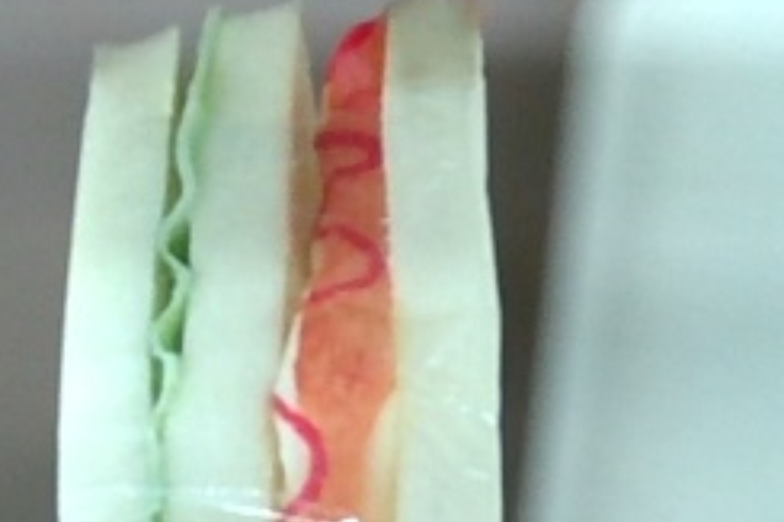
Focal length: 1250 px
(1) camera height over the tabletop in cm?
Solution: 26.5 cm.
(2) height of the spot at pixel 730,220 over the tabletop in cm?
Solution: 0.0 cm.
